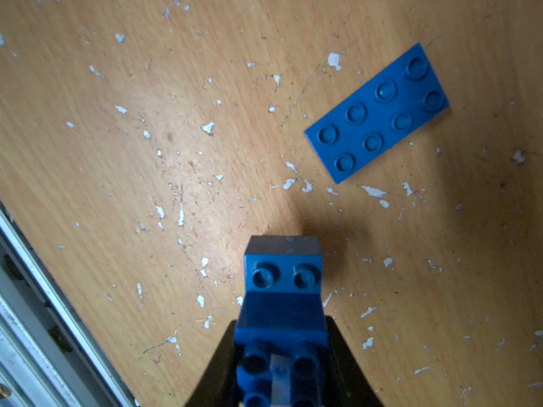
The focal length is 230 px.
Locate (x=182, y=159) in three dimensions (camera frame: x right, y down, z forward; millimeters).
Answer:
(-52, -24, 133)

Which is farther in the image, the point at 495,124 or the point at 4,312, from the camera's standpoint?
the point at 4,312

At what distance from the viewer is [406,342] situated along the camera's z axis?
15.5 cm

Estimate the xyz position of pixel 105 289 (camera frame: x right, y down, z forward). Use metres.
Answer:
(-0.117, 0.057, 0.162)

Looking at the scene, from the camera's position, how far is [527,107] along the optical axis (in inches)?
4.48

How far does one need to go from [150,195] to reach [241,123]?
0.07m

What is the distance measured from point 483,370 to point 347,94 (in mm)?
197

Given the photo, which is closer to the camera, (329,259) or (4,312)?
(329,259)

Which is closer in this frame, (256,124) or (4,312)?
(256,124)

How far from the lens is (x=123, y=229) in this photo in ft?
0.49

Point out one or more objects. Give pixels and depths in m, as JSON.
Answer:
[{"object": "loose blue oblong brick", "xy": [377, 112], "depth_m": 0.102}, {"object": "small blue brick", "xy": [279, 349], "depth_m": 0.078}]

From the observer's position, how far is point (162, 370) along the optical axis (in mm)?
178

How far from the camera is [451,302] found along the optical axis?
0.476 ft

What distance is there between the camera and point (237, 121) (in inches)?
4.94

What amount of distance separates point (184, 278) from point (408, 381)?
17.2cm

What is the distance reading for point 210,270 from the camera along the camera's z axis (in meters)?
0.15

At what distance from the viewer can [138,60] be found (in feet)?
0.40

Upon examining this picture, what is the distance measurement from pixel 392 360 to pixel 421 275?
63 mm
